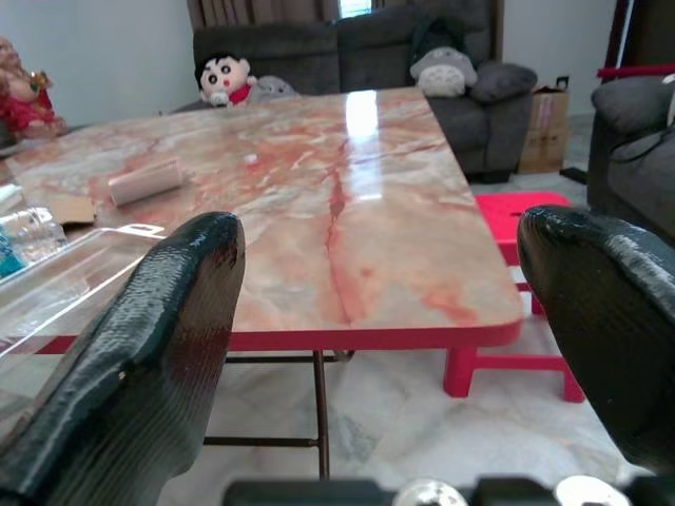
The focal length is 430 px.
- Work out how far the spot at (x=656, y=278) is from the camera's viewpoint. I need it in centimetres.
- Looking through the camera, the spot at (x=656, y=278) is about 6.1 centimeters away.
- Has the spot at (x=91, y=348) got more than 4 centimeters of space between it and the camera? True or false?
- True
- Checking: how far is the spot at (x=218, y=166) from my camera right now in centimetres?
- The picture puts the spot at (x=218, y=166) at a depth of 63.3 centimeters.
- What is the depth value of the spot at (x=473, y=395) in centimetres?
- The distance between the lens and the spot at (x=473, y=395) is 107.5 centimeters.
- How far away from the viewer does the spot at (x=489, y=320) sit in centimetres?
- Relative to the camera, the spot at (x=489, y=320) sits at a depth of 27.0 centimeters.
